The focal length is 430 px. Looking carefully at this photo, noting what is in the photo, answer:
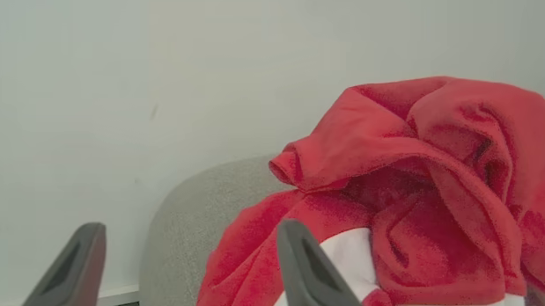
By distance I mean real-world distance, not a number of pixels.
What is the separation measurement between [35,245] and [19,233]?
0.090 ft

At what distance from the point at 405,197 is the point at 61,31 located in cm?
35.5

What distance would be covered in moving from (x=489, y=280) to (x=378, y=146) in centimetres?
6.6

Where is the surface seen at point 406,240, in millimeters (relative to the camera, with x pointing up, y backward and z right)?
(-38, -194, 57)

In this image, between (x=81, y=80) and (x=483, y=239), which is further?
(x=81, y=80)

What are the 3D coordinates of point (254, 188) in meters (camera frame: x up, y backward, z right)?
(-0.030, -0.365, -0.016)

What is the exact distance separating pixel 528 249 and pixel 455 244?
0.03 meters

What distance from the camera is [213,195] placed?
0.37 metres

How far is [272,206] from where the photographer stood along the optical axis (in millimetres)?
236

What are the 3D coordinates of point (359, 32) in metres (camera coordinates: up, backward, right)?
(0.136, -0.523, 0.096)

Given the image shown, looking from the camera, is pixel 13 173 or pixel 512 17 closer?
pixel 13 173

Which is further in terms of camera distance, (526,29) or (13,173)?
(526,29)

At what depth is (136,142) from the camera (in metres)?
0.49

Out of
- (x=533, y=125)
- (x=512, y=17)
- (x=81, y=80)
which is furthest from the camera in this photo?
(x=512, y=17)

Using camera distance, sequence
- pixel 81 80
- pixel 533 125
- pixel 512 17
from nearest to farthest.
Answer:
1. pixel 533 125
2. pixel 81 80
3. pixel 512 17

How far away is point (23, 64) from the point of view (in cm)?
40.1

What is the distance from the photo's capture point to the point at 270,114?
1.754 feet

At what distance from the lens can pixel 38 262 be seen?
20.43 inches

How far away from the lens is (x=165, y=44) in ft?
1.47

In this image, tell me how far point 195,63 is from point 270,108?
0.362 feet

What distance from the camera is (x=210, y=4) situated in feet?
1.46

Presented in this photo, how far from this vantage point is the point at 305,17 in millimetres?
491

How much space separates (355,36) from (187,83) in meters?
0.20
